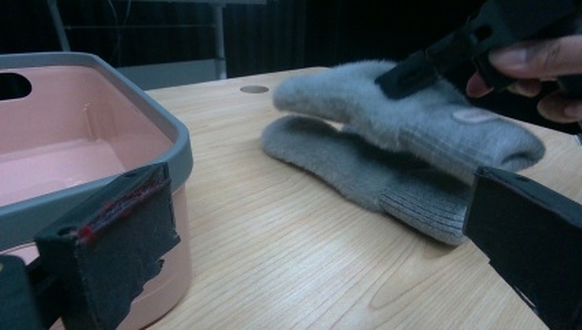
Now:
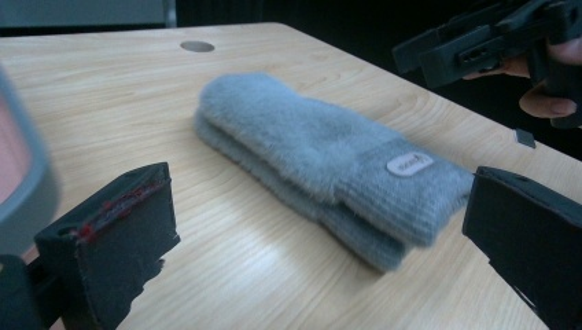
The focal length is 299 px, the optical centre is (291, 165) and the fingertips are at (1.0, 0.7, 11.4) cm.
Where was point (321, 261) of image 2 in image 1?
[388, 244]
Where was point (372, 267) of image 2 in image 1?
[441, 243]
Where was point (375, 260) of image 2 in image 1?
[442, 236]
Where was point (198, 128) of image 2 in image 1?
[265, 145]
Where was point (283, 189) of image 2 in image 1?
[345, 183]
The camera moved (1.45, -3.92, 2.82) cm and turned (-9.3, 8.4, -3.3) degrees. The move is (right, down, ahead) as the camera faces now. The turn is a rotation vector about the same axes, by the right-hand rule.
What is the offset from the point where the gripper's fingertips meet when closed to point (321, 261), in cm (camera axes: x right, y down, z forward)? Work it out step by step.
Match in image 1: (388, 244)
Lens distortion: small
Corrected for the turn = (388, 244) rotated by (9.3, -8.4, 3.3) degrees = (336, 196)
Shift in y = 196 - 261 = -65 px
Pixels from centre = 196 - 165 = 31 px
Depth = (focal length * move down - pixels from centre * move ahead) / shift = (299 * (-3.92) - 31 * 2.82) / (-65) = (-1172.08 - 87.42) / (-65) = -1259.5 / (-65) = 19.4 cm
Right of the camera = (x - centre x) * depth / focal length = (321 - 291) * 19.4 / 299 = 1.9 cm
Down from the camera = (y - centre y) * depth / focal length = (261 - 165) * 19.4 / 299 = 6.2 cm
Offset = (right, down, depth) - fingertips = (1.9, 6.2, 19.4) - (1.0, 0.7, 11.4) = (0.9, 5.5, 8.0) cm
Between the fingers? no
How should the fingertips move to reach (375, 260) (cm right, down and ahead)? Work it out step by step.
Match in image 1: (442, 236)
Lens distortion: small
Corrected for the turn = (442, 236) rotated by (9.3, -8.4, 3.3) degrees = (385, 190)
Shift in y = 190 - 260 = -70 px
Pixels from centre = 190 - 165 = 25 px
Depth = (focal length * move down - pixels from centre * move ahead) / shift = (299 * (-3.92) - 25 * 2.82) / (-70) = (-1172.08 - 70.5) / (-70) = -1242.58 / (-70) = 17.8 cm
Right of the camera = (x - centre x) * depth / focal length = (375 - 291) * 17.8 / 299 = 5.0 cm
Down from the camera = (y - centre y) * depth / focal length = (260 - 165) * 17.8 / 299 = 5.7 cm
Offset = (right, down, depth) - fingertips = (5.0, 5.7, 17.8) - (1.0, 0.7, 11.4) = (4.0, 5.0, 6.4) cm
Between the fingers? no
